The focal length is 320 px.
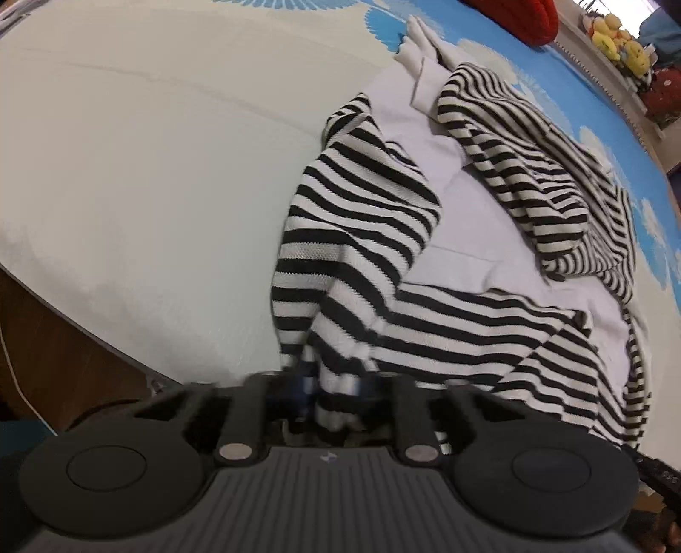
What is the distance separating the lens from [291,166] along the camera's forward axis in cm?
21.0

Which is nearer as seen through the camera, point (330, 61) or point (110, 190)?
point (110, 190)

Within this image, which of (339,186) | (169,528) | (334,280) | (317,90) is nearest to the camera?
(169,528)

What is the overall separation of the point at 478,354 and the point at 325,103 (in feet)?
0.767

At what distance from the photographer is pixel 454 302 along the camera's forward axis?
0.687 feet

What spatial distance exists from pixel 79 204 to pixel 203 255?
0.104 metres

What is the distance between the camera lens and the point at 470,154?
0.255 meters

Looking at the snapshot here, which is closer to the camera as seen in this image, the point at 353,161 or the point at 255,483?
the point at 255,483

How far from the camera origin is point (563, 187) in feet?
0.838

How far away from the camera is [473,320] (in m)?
0.206

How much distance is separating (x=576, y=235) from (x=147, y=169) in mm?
357

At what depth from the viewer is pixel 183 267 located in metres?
0.169

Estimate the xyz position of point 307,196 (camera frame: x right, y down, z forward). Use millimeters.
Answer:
(-15, -54, 191)

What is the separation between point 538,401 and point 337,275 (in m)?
0.187

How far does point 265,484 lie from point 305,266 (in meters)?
0.133

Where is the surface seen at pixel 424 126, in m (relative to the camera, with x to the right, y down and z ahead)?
(0.090, -0.152, 0.267)

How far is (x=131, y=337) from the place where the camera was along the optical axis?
0.150 meters

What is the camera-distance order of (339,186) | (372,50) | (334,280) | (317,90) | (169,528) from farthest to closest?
1. (372,50)
2. (317,90)
3. (339,186)
4. (334,280)
5. (169,528)

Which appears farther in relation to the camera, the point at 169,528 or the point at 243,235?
the point at 243,235

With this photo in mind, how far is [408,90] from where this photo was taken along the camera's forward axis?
283 mm

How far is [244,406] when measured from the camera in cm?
8.0

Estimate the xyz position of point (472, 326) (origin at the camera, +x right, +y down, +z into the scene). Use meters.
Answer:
(0.099, 0.029, 0.205)

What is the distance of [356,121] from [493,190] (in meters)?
0.148
